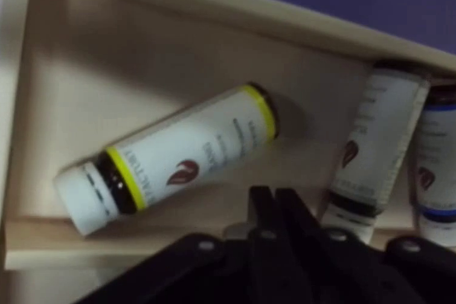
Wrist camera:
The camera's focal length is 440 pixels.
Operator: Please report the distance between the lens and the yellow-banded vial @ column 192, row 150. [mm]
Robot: about 150 mm
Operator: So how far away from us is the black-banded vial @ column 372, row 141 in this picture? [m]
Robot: about 0.187 m
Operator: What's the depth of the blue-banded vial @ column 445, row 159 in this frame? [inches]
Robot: about 8.1 in
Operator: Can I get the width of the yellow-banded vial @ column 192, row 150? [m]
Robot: about 0.025 m
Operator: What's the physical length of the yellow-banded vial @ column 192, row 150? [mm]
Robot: about 82 mm
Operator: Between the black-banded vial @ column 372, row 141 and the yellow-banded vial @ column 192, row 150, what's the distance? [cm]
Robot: about 8.4 cm
